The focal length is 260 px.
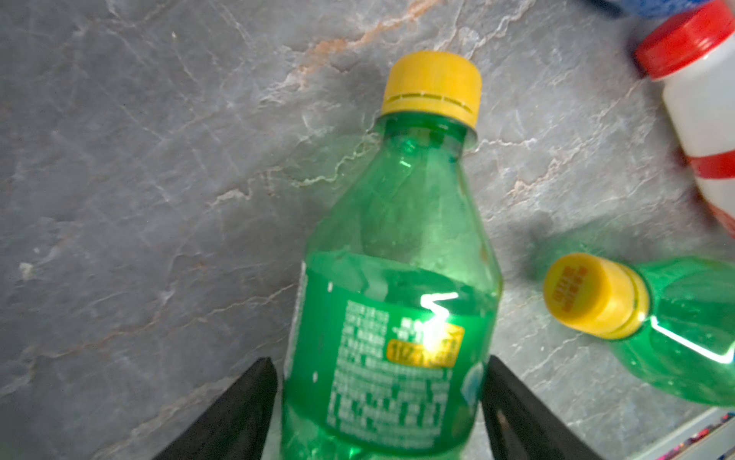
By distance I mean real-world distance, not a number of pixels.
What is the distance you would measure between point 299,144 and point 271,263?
4.7cm

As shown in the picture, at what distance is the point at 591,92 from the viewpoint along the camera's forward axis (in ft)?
0.45

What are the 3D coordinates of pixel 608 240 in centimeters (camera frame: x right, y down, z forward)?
(13.3, 0.8, 14.6)

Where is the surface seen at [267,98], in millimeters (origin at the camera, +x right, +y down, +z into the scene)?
(-42, -47, 103)

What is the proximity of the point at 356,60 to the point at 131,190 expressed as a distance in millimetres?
99

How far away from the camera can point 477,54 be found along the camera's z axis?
4.76 inches

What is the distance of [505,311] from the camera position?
5.28 inches

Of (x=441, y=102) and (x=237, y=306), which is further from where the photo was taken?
(x=237, y=306)

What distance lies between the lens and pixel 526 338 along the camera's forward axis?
138mm

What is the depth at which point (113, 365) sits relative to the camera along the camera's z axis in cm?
9.8

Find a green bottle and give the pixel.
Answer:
[397, 279]

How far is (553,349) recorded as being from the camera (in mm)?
143

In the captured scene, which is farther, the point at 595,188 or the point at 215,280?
the point at 595,188

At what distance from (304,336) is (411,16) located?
0.13 meters

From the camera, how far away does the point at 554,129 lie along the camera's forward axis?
133 mm

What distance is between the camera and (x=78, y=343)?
0.10 metres

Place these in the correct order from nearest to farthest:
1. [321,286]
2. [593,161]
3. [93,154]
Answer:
[321,286]
[93,154]
[593,161]
